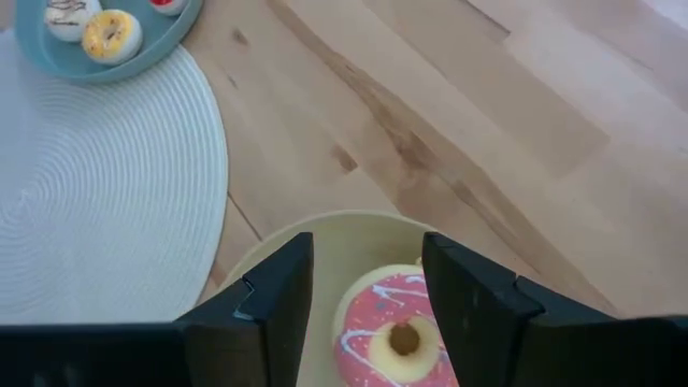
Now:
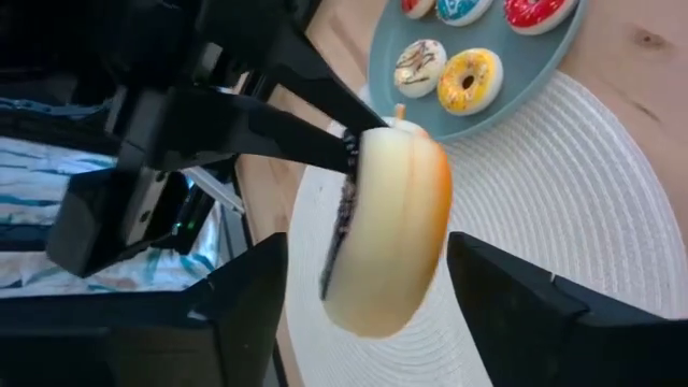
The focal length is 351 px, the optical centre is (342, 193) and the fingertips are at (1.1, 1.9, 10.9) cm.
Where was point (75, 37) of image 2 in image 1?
out of view
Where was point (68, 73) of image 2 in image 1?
out of view
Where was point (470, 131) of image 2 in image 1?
[107, 77]
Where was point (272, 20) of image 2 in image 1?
out of view
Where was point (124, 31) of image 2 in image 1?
out of view
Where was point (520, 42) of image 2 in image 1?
[157, 18]
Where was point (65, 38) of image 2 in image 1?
out of view
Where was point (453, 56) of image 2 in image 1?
[102, 11]
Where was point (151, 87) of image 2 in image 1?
out of view
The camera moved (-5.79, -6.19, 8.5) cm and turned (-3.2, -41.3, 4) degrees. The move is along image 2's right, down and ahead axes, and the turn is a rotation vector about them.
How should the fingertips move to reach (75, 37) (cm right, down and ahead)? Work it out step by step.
Same point in image 1: out of view, so can't triangulate
Estimated depth ~ 10.3 cm
Right of the camera = (x - centre x) * depth / focal length = (75 - 342) * 10.3 / 351 = -7.8 cm
Down from the camera = (y - centre y) * depth / focal length = (37 - 193) * 10.3 / 351 = -4.6 cm
Offset = (right, down, depth) - fingertips = (-7.8, -4.6, 10.3) - (1.1, 1.9, 10.9) = (-8.9, -6.5, -0.6) cm
Would closing now pinch that exact spot? no
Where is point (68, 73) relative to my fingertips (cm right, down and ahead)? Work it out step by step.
Same point in image 1: out of view, so can't triangulate
Estimated depth ~ 10.6 cm
Right of the camera = (x - centre x) * depth / focal length = (68 - 342) * 10.6 / 351 = -8.3 cm
Down from the camera = (y - centre y) * depth / focal length = (73 - 193) * 10.6 / 351 = -3.6 cm
Offset = (right, down, depth) - fingertips = (-8.3, -3.6, 10.6) - (1.1, 1.9, 10.9) = (-9.4, -5.5, -0.3) cm
Would closing now pinch that exact spot? no
